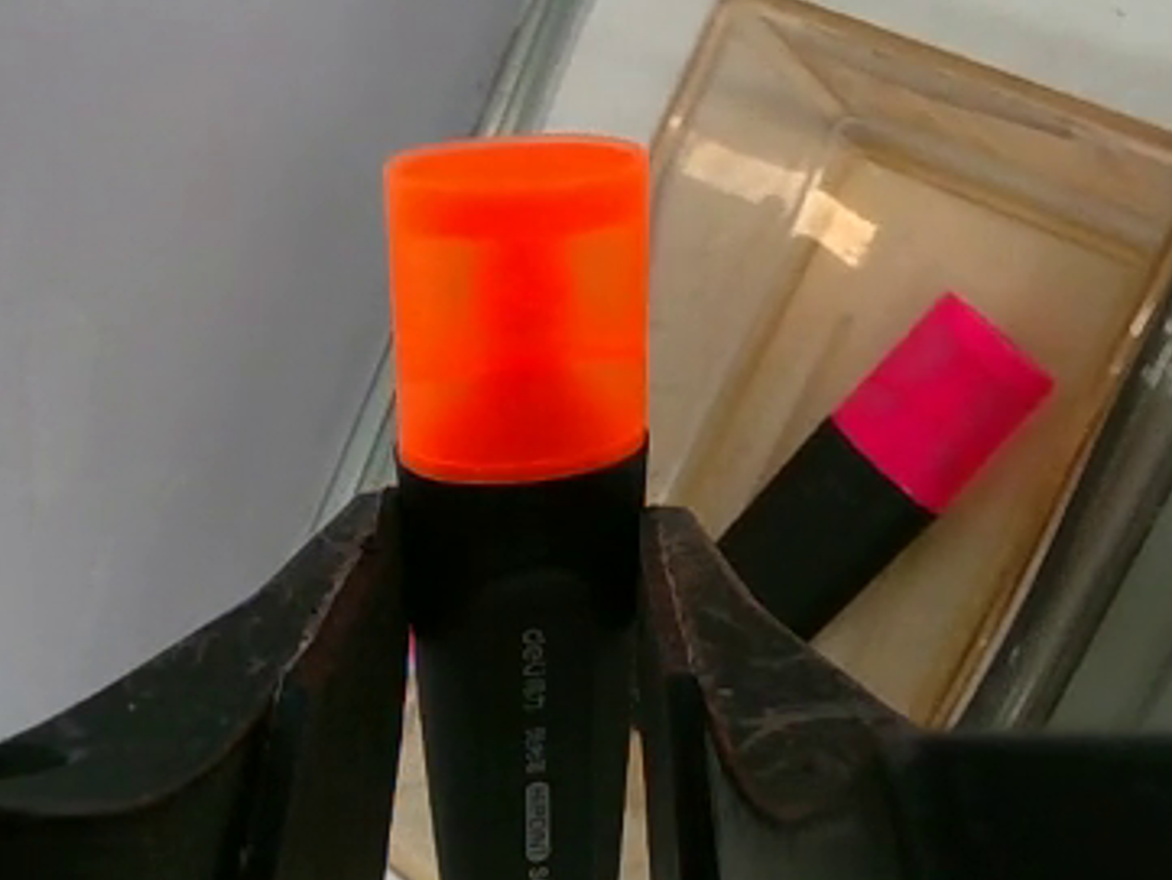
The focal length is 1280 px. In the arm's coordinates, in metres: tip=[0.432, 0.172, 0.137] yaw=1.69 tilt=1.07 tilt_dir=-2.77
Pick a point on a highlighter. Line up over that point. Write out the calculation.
Highlighter: at (514, 232)
Where the gripper would land: (527, 532)
Error right in the image: about 0.012 m
Error up in the image: about 0.028 m
Image right, in the arm's axes = (cos(yaw), sin(yaw)) = (cos(1.69), sin(1.69)) = (-0.119, 0.993)
Image up, in the arm's axes = (-sin(yaw), cos(yaw)) = (-0.993, -0.119)
Move = error right * image right + error up * image up = 0.012 * (-0.119, 0.993) + 0.028 * (-0.993, -0.119) = (-0.029, 0.009) m
Target = tip + move = (0.432, 0.172) + (-0.029, 0.009) = (0.403, 0.181) m
Distance to move = sqrt((-0.029)^2 + 0.009^2) = 0.030 m
Lined up to begin with (within 0.02 m)? 0.030 >= 0.02, so no
